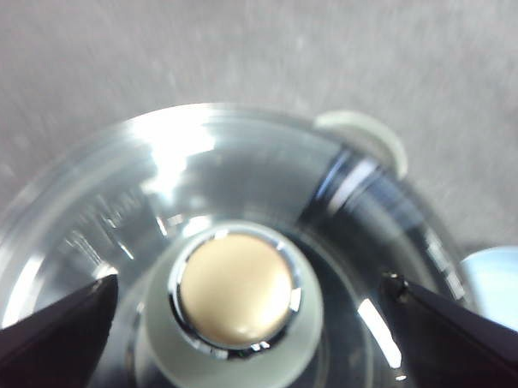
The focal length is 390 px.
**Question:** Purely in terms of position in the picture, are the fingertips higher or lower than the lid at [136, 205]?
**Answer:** lower

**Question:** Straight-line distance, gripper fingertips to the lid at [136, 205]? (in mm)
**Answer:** 119 mm

